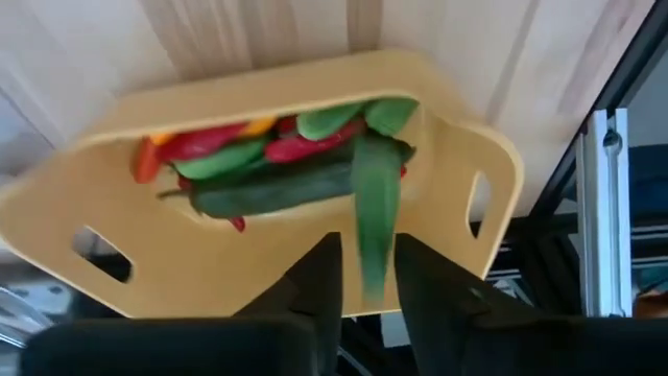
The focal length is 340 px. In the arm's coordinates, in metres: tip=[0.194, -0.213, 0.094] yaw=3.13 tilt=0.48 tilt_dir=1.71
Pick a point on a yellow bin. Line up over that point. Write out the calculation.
Yellow bin: pixel (205, 266)
Spot straight below the gripper: (345, 112)
Gap right in the picture ≈ -0.100 m
Gap up in the picture ≈ -0.119 m
Picture right, in the arm's axes = (cos(yaw), sin(yaw)) = (cos(3.13), sin(3.13)) = (-1.000, 0.012)
Picture up, in the arm's axes = (-sin(yaw), cos(yaw)) = (-0.012, -1.000)
Move = gap right × picture right + gap up × picture up = -0.100 × (-1.000, 0.012) + (-0.119) × (-0.012, -1.000) = (0.101, 0.118) m
Target = tip + move = (0.194, -0.213) + (0.101, 0.118) = (0.295, -0.095) m
Length of the move = √(0.101² + 0.118²) = 0.155 m
Lined up before moving (within 0.02 m)? 0.155 ≥ 0.02, so no
